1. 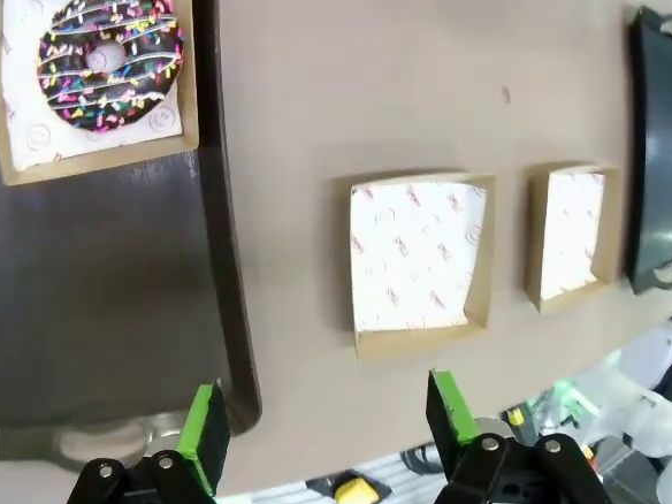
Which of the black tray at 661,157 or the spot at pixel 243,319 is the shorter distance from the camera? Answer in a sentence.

In the comparison between the black tray at 661,157 and the spot at pixel 243,319, the closer to the camera is the spot at pixel 243,319.

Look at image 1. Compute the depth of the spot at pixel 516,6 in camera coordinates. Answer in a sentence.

The spot at pixel 516,6 is at a depth of 331 mm.

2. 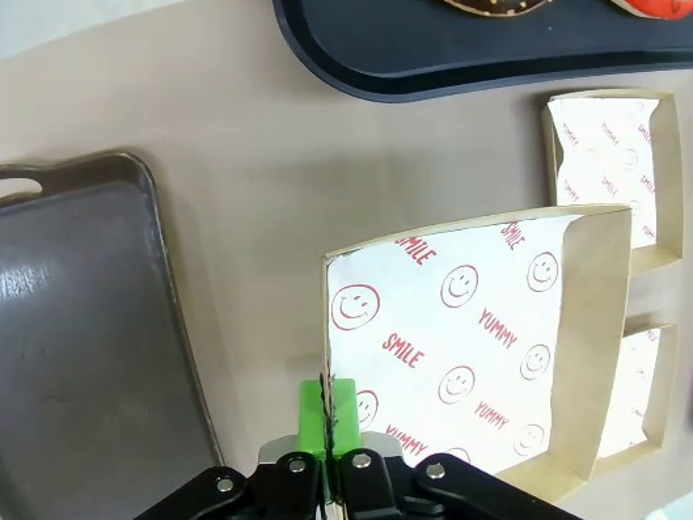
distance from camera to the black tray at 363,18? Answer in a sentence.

The distance from the camera to the black tray at 363,18 is 314 mm.

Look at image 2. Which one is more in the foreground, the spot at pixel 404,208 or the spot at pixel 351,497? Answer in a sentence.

When the spot at pixel 404,208 and the spot at pixel 351,497 are compared by distance to the camera, the closer is the spot at pixel 351,497.

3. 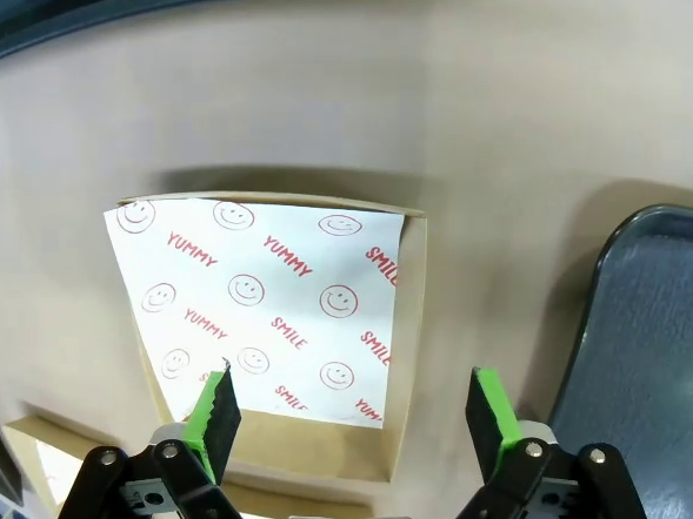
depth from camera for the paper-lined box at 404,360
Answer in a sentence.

The paper-lined box at 404,360 has a depth from the camera of 189 mm.

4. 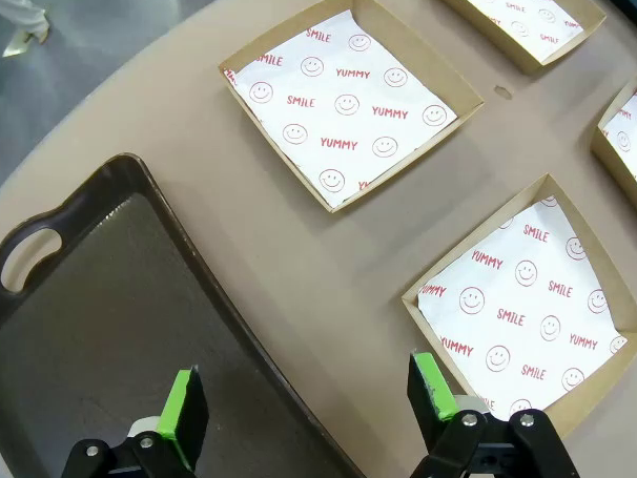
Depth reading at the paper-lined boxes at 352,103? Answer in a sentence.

The z-distance from the camera to the paper-lined boxes at 352,103 is 269 mm.

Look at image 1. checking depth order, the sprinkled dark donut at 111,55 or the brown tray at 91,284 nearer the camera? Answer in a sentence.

Between the sprinkled dark donut at 111,55 and the brown tray at 91,284, the one more in the foreground is the sprinkled dark donut.

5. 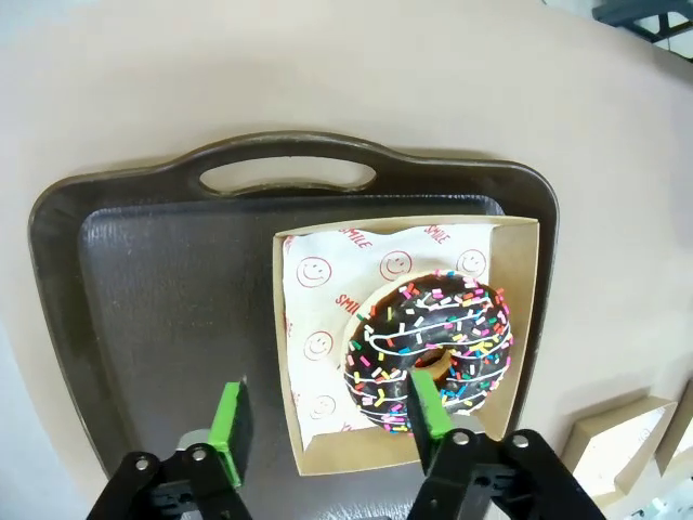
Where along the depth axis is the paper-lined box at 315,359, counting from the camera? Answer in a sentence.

Looking through the camera, the paper-lined box at 315,359 is about 208 mm away.

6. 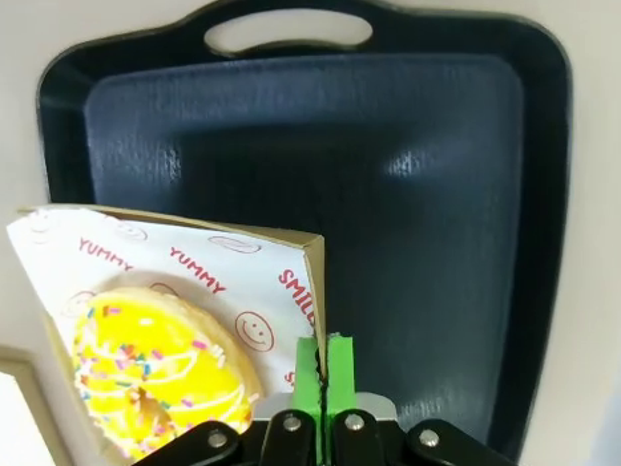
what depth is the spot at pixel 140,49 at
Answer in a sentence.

Seen from the camera, the spot at pixel 140,49 lies at a depth of 231 mm.

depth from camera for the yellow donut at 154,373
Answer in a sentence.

From where the picture was taken, the yellow donut at 154,373 is about 161 mm away.

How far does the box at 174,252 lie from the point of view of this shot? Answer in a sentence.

The box at 174,252 lies at roughly 155 mm from the camera.

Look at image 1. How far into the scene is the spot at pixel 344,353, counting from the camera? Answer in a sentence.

From where the picture was taken, the spot at pixel 344,353 is about 357 mm away.

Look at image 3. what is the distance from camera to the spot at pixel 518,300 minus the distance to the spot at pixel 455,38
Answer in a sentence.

The depth gap between the spot at pixel 455,38 and the farther spot at pixel 518,300 is 35 mm.

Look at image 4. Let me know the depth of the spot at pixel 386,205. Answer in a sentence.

The distance between the lens and the spot at pixel 386,205 is 258 mm.

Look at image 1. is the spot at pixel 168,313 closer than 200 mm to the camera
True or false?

false

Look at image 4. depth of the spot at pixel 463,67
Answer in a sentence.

As far as I can tell, the spot at pixel 463,67 is 274 mm from the camera.

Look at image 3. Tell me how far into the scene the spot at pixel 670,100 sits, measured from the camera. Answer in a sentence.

The spot at pixel 670,100 lies at roughly 140 mm from the camera.

